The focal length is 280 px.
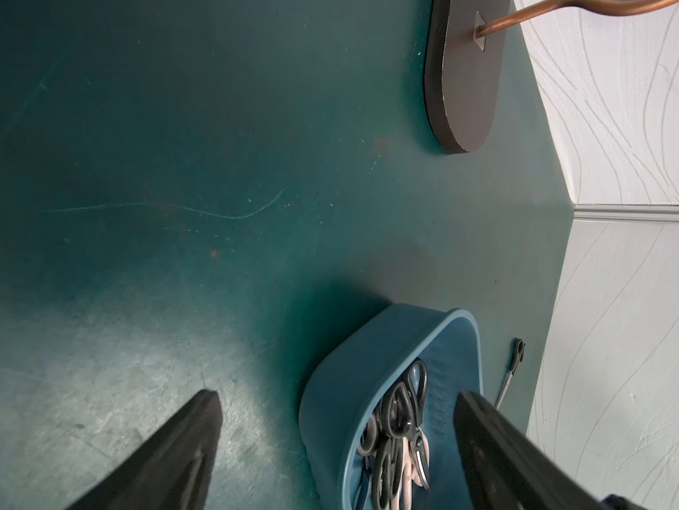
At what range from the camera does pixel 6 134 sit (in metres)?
0.102

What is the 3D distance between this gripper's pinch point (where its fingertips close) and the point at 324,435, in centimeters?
9.0

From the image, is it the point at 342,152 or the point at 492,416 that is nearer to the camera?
the point at 492,416

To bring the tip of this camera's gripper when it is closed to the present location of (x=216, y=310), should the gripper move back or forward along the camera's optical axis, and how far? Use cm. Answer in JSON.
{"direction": "forward", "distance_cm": 6.3}

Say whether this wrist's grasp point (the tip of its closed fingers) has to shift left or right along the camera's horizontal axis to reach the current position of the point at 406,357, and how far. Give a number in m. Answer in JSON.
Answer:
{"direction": "right", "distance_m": 0.041}

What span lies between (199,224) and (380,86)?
16.7 cm

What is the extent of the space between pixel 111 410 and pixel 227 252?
86mm

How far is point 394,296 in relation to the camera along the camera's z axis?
266 millimetres

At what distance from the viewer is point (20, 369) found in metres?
0.112

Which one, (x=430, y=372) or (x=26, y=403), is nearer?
(x=26, y=403)

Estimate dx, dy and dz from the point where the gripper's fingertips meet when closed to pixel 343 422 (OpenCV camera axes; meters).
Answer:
(0.002, 0.039, 0.065)

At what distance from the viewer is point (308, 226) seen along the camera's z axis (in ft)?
0.633

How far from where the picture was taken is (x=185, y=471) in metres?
0.073

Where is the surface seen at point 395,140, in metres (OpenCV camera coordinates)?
(0.048, -0.091, 0.240)

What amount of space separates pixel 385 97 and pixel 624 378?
2.484 ft

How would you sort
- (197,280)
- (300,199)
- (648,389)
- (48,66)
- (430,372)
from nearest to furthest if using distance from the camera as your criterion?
(48,66) < (197,280) < (300,199) < (430,372) < (648,389)

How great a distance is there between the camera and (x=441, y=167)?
0.292 metres

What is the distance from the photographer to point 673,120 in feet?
1.492

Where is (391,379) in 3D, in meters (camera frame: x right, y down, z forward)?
(0.030, 0.067, 0.166)

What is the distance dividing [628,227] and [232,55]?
0.895 metres

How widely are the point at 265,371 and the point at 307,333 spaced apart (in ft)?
0.116

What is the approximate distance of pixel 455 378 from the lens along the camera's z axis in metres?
0.273

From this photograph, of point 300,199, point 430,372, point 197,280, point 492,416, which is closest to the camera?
point 492,416

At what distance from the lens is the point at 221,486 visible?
175mm

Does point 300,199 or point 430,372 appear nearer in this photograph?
point 300,199

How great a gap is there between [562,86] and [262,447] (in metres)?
0.634

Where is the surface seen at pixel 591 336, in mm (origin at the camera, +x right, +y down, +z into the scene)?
(565, 171, 645)
